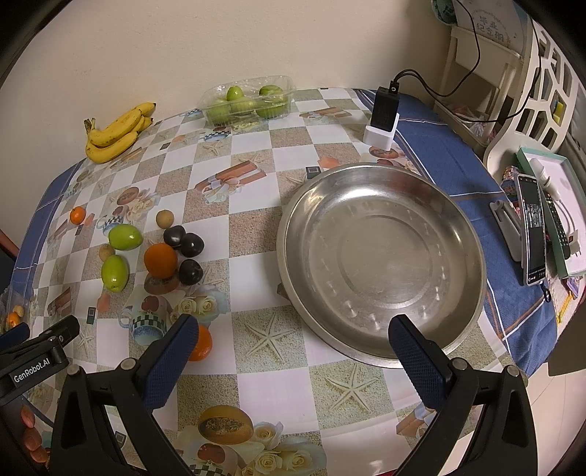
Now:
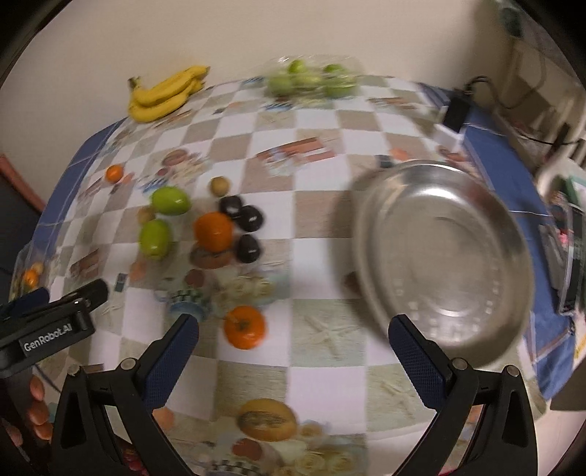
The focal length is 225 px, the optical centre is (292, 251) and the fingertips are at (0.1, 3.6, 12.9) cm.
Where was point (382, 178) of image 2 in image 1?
[305, 189]
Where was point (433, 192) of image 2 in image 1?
[361, 192]
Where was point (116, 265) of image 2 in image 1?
[85, 300]
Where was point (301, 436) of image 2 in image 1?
[258, 438]
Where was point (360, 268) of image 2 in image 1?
[286, 277]
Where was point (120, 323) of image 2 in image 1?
[94, 352]
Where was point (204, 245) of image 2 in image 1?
[154, 273]
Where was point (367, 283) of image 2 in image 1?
[295, 290]
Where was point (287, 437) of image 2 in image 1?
[245, 440]
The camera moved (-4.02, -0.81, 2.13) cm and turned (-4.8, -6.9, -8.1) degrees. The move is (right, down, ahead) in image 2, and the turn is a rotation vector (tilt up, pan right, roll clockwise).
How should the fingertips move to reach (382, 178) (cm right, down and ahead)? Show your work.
In image 1: (305, 189)
Lens distortion: too large to triangulate
Depth ~ 21.1 cm
Right of the camera ~ 9.4 cm
Down from the camera ~ -7.6 cm
Offset = (right, down, depth) - fingertips = (9.4, -7.6, 21.1) - (0.1, 3.6, 12.9) = (9.3, -11.2, 8.2) cm
Between the fingers? no
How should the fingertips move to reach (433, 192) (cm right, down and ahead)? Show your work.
In image 1: (361, 192)
Lens distortion: too large to triangulate
Depth ~ 23.1 cm
Right of the camera ~ 17.5 cm
Down from the camera ~ -7.3 cm
Offset = (right, down, depth) - fingertips = (17.5, -7.3, 23.1) - (0.1, 3.6, 12.9) = (17.4, -10.9, 10.2) cm
Between the fingers? no
